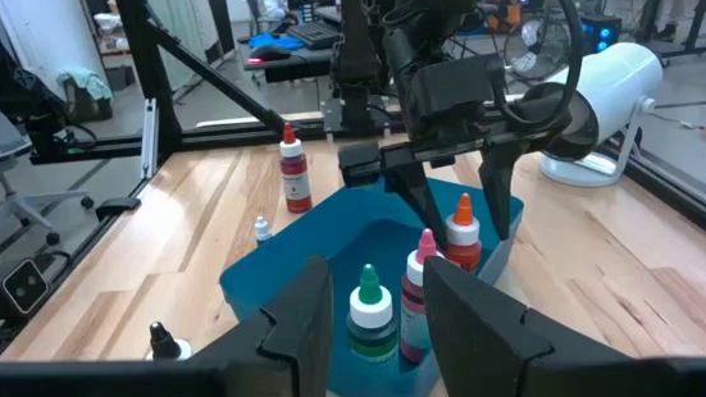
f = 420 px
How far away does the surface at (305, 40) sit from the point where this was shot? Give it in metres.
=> 1.309 m
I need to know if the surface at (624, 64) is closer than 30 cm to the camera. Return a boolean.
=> false
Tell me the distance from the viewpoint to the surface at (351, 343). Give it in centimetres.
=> 28.0 cm
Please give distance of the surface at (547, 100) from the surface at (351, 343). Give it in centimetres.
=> 24.3 cm
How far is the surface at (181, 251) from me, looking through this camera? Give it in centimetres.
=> 50.4 cm
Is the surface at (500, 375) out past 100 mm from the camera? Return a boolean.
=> false
